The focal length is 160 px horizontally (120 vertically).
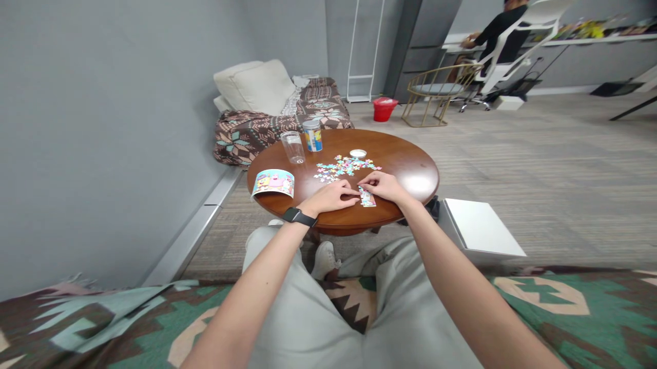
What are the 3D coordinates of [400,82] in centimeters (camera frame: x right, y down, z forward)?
(117.9, -216.2, 253.6)

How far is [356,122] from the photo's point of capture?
2207mm

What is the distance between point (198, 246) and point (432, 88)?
2.610 meters

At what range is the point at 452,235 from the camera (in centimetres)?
75.5

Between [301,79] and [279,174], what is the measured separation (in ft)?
9.182

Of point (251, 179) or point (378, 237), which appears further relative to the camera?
point (378, 237)

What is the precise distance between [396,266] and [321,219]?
0.269 m

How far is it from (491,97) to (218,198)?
4.169m

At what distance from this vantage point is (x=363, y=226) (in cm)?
35.7

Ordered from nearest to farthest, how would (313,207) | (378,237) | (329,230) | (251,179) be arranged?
(313,207)
(251,179)
(329,230)
(378,237)

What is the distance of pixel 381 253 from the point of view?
0.479 m

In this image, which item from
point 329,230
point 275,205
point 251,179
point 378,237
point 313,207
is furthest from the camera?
point 378,237

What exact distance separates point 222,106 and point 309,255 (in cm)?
137.5

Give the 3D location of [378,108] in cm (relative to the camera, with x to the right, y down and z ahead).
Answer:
(66.3, -128.4, 201.8)

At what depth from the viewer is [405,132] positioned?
6.055 ft

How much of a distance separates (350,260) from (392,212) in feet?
1.148

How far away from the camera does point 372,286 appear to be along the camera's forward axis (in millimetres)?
440

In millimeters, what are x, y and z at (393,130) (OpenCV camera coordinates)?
(806, -858, 1890)

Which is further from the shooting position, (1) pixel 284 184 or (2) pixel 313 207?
(1) pixel 284 184

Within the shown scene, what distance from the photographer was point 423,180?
0.433 meters

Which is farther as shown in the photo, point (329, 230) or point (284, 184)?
point (329, 230)

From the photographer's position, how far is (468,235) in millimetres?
735

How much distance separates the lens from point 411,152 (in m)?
0.539
